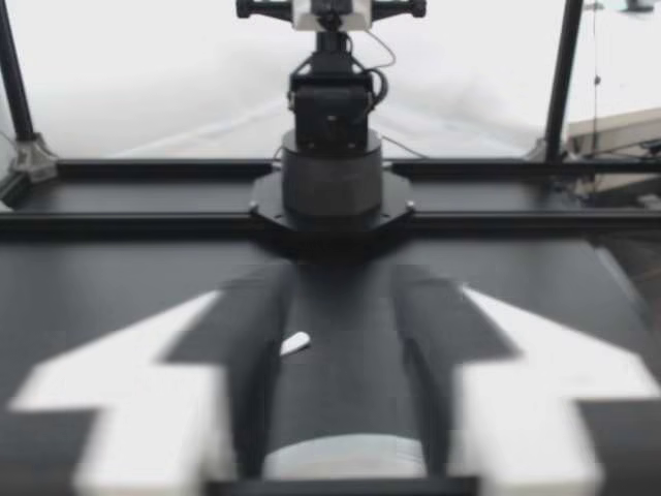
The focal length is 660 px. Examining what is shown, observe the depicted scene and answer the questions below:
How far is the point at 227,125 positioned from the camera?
1.011 m

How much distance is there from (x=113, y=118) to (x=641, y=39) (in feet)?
3.665

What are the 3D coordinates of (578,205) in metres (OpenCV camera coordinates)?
(0.291, -0.050, 0.842)

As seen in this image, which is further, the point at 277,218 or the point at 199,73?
the point at 199,73

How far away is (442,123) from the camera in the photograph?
1028 millimetres

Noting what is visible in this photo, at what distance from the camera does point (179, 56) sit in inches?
37.64

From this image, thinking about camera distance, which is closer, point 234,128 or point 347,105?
point 347,105

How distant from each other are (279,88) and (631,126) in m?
0.572

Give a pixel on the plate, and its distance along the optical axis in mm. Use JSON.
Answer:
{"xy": [346, 455], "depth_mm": 472}

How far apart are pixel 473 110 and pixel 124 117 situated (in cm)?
52.8

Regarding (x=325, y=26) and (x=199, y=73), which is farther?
(x=199, y=73)

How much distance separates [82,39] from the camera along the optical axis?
3.053ft

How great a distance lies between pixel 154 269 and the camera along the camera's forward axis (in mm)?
708

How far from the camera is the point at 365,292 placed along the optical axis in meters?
0.667

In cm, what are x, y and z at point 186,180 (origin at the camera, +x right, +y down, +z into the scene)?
(-22.8, -8.9, 91.3)

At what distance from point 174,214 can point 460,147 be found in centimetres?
45.1

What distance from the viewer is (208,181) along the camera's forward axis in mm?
909

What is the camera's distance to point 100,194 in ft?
2.858
